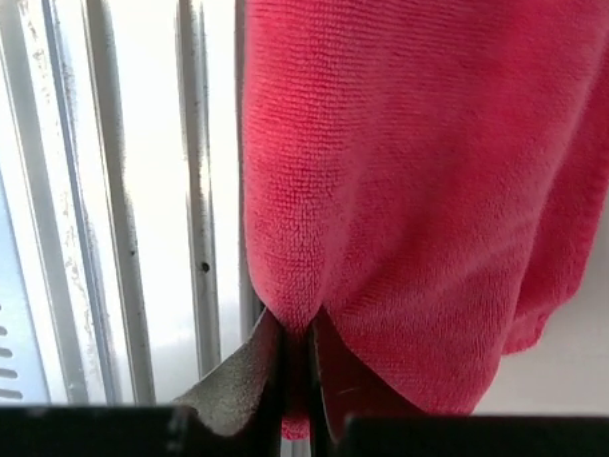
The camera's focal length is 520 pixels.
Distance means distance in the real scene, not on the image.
Distance between the spot at pixel <588, 369> and the spot at pixel <330, 413> please

5.8 in

From where this photo was taken, how far away is the spot at pixel <584, 390>?

7.4 in

The spot at pixel <562, 333> is how far from the camera?

7.1 in

Judging from the image, how far is the spot at pixel <562, 333> from the spot at pixel <315, 142>?

4.6 in

Need to know if the spot at pixel <590, 151> is further from the camera than the spot at pixel <315, 142>.

yes

